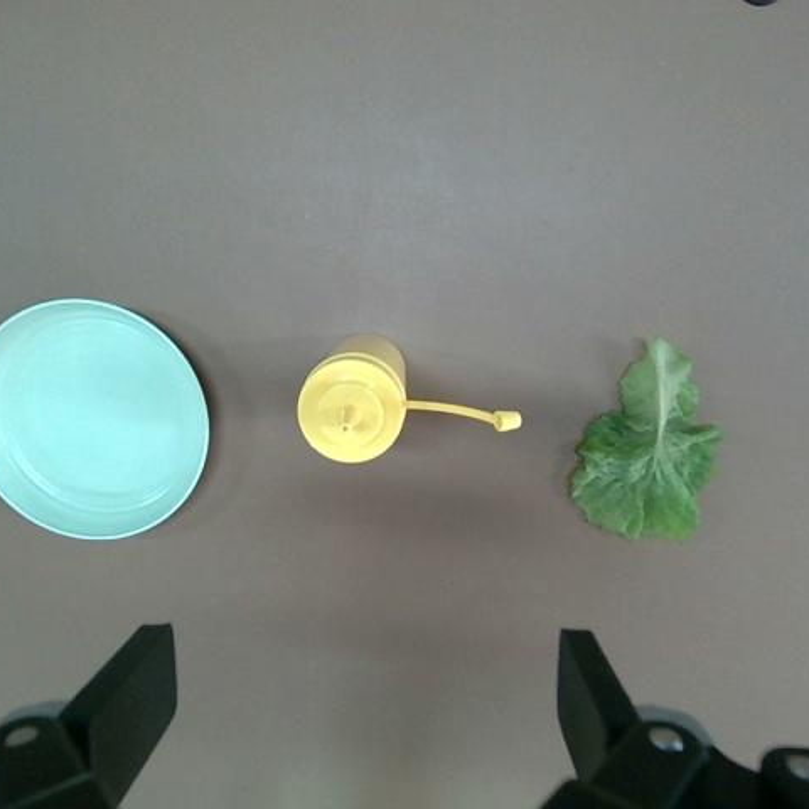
(1) Depth of the leaf seen at (x=646, y=459) from the viewer (inches)?
Solution: Approximately 20.8 in
(2) Does the leaf seen at (x=646, y=459) have a width larger than 10 in? (yes/no)
Solution: No
(3) How big is the leaf seen at (x=646, y=459) along its longest side (inches)?
Solution: Approximately 6.4 in
(4) From this vantage point, how far off is the mint-green plate seen at (x=85, y=405) (inches)?
Solution: Approximately 21.2 in
